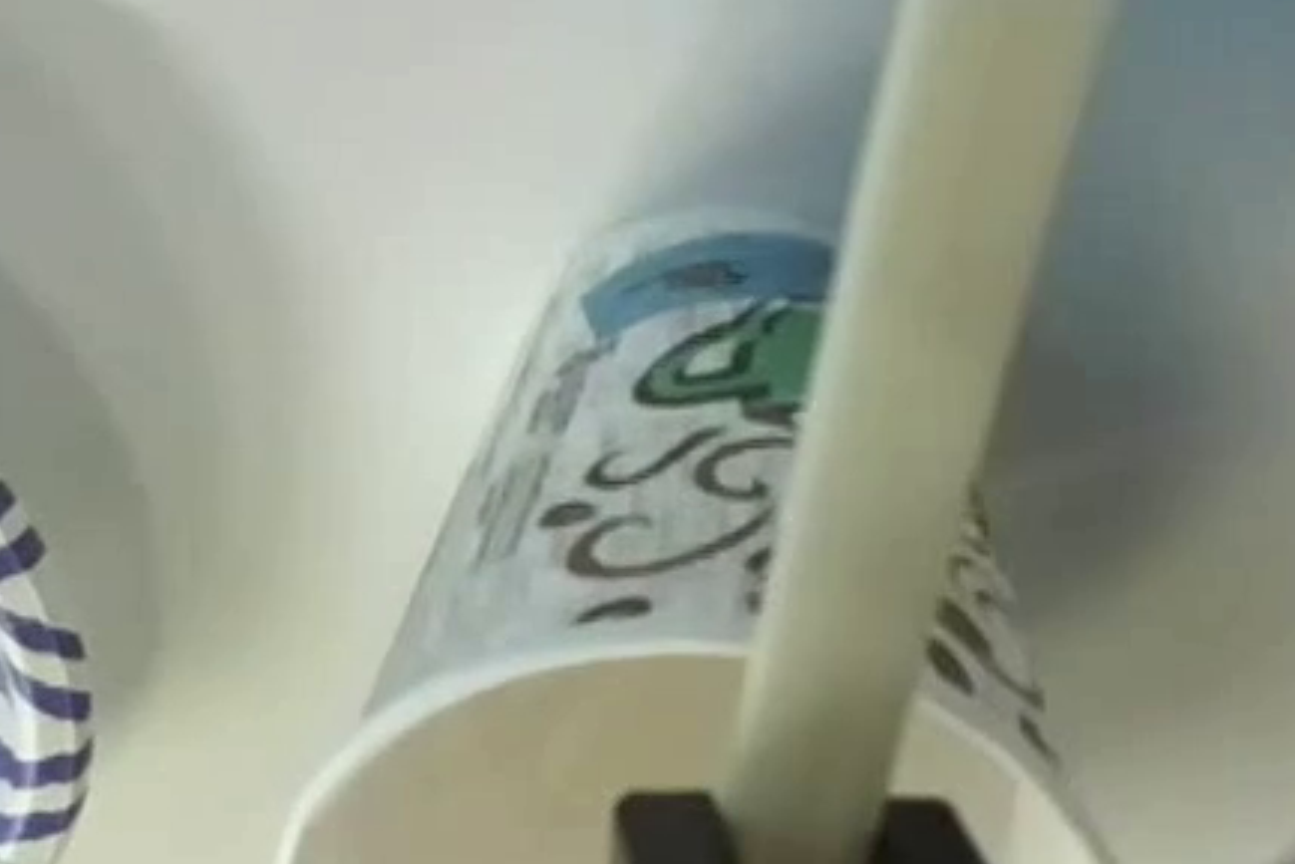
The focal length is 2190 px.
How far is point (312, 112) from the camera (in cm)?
29.2
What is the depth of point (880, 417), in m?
0.144
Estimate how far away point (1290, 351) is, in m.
0.293
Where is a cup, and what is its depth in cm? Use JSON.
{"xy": [620, 518], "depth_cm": 22.3}
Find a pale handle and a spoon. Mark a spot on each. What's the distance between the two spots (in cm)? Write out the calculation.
Pale handle: pixel (955, 234), depth ≈ 13.7 cm
Spoon: pixel (895, 446), depth ≈ 14.5 cm
Offset across the image ≈ 1.2 cm
Depth offset = 14.5 - 13.7 = 0.8 cm
Distance = √(offset across the image² + depth offset²) = √(1.2² + 0.8²) = 1.4 cm
